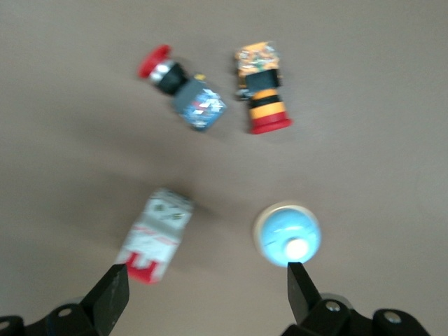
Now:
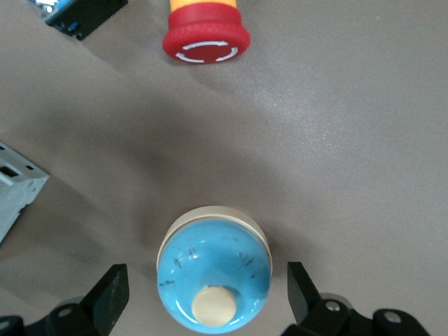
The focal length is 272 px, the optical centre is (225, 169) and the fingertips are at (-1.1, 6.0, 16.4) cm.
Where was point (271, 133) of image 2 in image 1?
[308, 160]
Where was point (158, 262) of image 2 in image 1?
[259, 234]
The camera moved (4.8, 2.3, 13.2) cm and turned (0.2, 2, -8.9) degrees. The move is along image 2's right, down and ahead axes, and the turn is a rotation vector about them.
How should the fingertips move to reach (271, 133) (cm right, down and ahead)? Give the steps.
In image 1: (308, 160)
Lens distortion: small
With the camera's turn undone = (308, 160) rotated by (-0.2, -2, 8.9) degrees = (298, 173)
Shift in y = 173 - 133 = 40 px
Pixels from centre = 173 - 169 = 4 px
Depth = (focal length * move down - pixels from centre * move ahead) / shift = (272 * 2.3 - 4 * 13.2) / 40 = (625.6 - 52.8) / 40 = 572.8 / 40 = 14.3 cm
Right of the camera = (x - centre x) * depth / focal length = (271 - 225) * 14.3 / 272 = 2.4 cm
Down from the camera = (y - centre y) * depth / focal length = (133 - 169) * 14.3 / 272 = -1.9 cm
From the fingertips = (right, down, depth) - fingertips = (2.4, -1.9, 14.3) - (-1.1, 6.0, 16.4) = (3.5, -7.9, -2.1) cm
Is that point where the fingertips would close? no
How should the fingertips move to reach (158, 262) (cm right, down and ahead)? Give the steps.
In image 1: (259, 234)
Lens distortion: small
With the camera's turn undone = (259, 234) rotated by (-0.2, -2, 8.9) degrees = (239, 239)
Shift in x = 239 - 158 = 81 px
Pixels from centre = 239 - 225 = 14 px
Depth = (focal length * move right - pixels from centre * move ahead) / shift = (272 * 4.8 - 14 * 13.2) / 81 = (1305.6 - 184.8) / 81 = 1120.8 / 81 = 13.8 cm
Right of the camera = (x - centre x) * depth / focal length = (158 - 225) * 13.8 / 272 = -3.4 cm
Down from the camera = (y - centre y) * depth / focal length = (262 - 169) * 13.8 / 272 = 4.7 cm
From the fingertips = (right, down, depth) - fingertips = (-3.4, 4.7, 13.8) - (-1.1, 6.0, 16.4) = (-2.3, -1.3, -2.6) cm
Is that point where the fingertips would close? maybe
